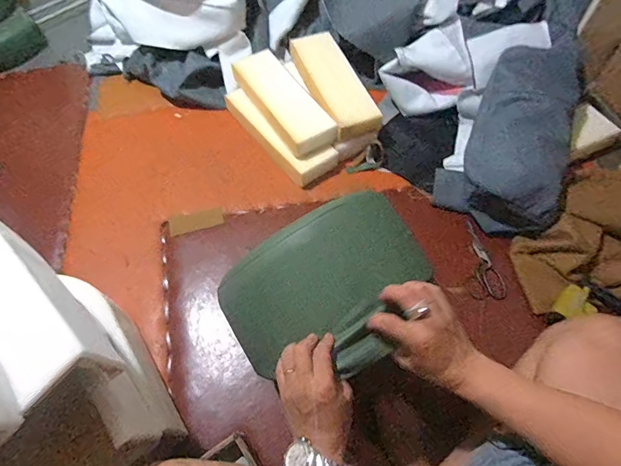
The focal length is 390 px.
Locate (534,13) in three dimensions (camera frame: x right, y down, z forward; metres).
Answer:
(0.575, -0.567, 1.049)

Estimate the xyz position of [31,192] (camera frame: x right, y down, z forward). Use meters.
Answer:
(-0.755, -0.109, 1.011)

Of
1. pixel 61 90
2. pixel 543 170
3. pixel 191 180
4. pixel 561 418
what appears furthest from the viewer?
pixel 61 90

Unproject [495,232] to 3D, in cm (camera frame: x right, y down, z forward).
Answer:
(42.7, -0.1, 93.8)

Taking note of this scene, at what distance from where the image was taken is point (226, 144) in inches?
43.47

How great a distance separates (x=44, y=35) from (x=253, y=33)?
77.7 cm

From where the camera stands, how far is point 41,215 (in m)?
0.976

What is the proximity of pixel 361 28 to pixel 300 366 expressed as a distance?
98.8 cm

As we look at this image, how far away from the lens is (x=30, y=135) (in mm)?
1147

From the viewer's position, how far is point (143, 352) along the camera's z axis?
32.32 inches

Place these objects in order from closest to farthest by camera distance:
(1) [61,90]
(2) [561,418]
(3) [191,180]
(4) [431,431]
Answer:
(2) [561,418] < (4) [431,431] < (3) [191,180] < (1) [61,90]

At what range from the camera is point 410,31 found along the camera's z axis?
1.071 meters

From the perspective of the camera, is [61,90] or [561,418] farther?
[61,90]

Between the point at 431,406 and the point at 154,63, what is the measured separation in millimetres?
1148

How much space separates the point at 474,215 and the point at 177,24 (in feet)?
3.142

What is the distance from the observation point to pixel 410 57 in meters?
1.083

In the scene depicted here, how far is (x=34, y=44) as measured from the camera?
1.313 meters

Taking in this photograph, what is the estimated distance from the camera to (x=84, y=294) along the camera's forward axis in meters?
0.729

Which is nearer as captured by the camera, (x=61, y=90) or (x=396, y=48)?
(x=396, y=48)

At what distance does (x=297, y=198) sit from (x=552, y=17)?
31.79 inches

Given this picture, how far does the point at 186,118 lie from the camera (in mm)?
1157

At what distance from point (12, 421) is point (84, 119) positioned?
1.048 metres

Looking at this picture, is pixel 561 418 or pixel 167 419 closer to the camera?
pixel 561 418
